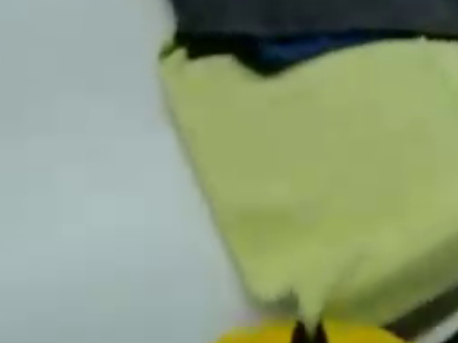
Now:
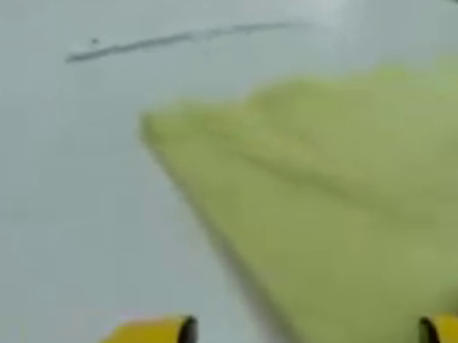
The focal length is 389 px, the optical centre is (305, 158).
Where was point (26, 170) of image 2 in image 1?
out of view
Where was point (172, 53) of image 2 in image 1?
out of view
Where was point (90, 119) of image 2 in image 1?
out of view
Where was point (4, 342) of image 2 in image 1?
out of view
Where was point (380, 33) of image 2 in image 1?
out of view
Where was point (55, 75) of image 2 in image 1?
out of view
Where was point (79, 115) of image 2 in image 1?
out of view
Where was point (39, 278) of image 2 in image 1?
out of view
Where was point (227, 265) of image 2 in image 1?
out of view
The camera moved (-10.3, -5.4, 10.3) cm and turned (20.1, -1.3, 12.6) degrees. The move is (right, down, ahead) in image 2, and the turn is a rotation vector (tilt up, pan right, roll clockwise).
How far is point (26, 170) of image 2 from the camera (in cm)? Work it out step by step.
Match in image 1: out of view, so can't triangulate
Estimated depth ≈ 19.5 cm
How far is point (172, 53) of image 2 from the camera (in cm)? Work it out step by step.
Match in image 1: out of view, so can't triangulate
Estimated depth ≈ 34.7 cm
